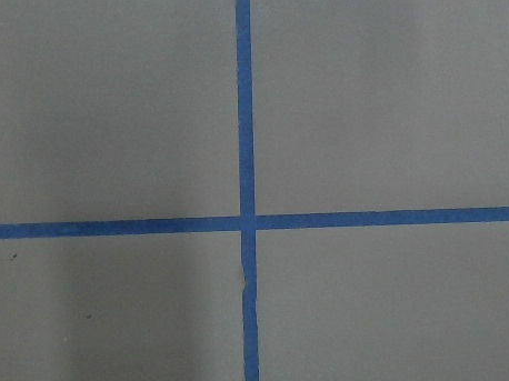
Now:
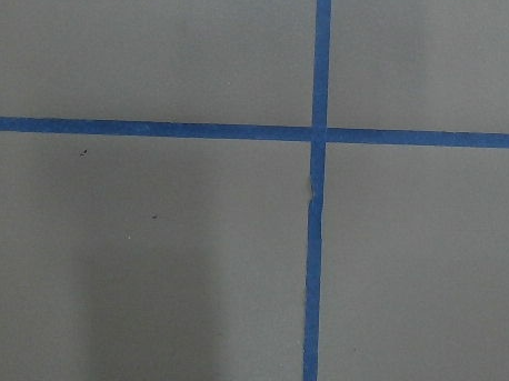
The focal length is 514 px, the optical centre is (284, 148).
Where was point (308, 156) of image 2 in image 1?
[239, 244]
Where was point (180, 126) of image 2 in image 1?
[109, 224]
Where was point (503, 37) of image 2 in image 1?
[425, 113]
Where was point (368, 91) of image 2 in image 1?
[294, 176]
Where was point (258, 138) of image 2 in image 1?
[187, 230]
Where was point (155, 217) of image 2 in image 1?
[89, 316]
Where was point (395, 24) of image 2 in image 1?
[316, 109]
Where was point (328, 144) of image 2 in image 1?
[258, 232]
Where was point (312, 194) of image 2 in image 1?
[245, 283]
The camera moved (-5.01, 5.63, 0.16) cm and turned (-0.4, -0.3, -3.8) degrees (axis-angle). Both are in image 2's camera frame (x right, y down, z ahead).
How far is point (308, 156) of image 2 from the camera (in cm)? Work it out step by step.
In image 1: (239, 244)
Lens distortion: small
Corrected for the turn = (239, 244) rotated by (0.4, 0.3, 3.8) degrees = (236, 237)
Disparity in y = 237 - 156 = 81 px
Pixels from centre = 237 - 148 = 89 px
Depth = (focal length * move down - pixels from centre * move ahead) / disparity = (514 * 5.63 - 89 * 0.16) / 81 = (2893.82 - 14.24) / 81 = 2879.58 / 81 = 35.6 cm
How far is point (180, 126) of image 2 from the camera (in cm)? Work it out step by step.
In image 1: (109, 224)
Lens distortion: small
Corrected for the turn = (109, 224) rotated by (0.4, 0.3, 3.8) degrees = (108, 209)
Disparity in y = 209 - 126 = 83 px
Pixels from centre = 209 - 148 = 61 px
Depth = (focal length * move down - pixels from centre * move ahead) / disparity = (514 * 5.63 - 61 * 0.16) / 83 = (2893.82 - 9.76) / 83 = 2884.06 / 83 = 34.7 cm
